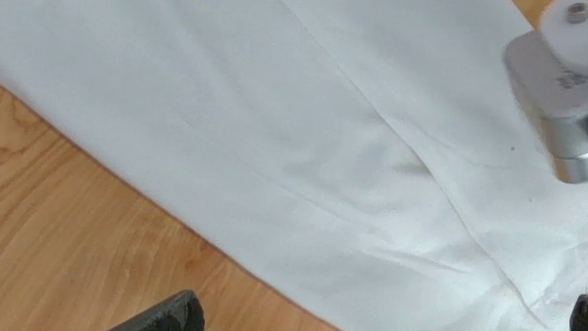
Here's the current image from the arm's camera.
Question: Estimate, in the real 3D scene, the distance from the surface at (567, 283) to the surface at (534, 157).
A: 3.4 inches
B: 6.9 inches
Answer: A

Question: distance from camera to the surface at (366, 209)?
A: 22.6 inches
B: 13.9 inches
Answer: B

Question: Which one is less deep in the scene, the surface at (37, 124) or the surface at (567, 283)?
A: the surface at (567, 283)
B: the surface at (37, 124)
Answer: B

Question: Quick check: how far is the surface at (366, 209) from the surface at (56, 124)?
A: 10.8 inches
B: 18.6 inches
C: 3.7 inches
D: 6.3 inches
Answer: D

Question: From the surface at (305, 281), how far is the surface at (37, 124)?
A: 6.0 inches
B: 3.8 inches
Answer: A

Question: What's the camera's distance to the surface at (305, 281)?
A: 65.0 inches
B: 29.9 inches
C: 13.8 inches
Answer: C

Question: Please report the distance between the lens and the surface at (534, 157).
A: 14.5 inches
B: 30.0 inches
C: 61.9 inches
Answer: A

